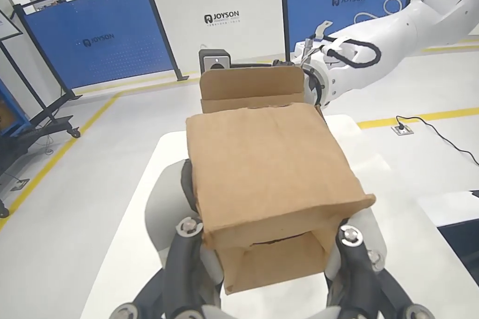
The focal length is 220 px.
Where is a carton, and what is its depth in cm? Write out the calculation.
Position in the image: (267, 172)
Edges: (193, 188), (343, 154)
Apparent span = sqrt((343 - 193)^2 + (188 - 154)^2) = 154 px
True span ≈ 7.0 cm
Depth = focal length * true span / apparent span = 220 * 7.0 / 154 = 10.0 cm
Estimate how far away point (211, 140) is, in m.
0.107
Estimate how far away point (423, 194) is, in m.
1.205
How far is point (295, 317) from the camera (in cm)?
30.2
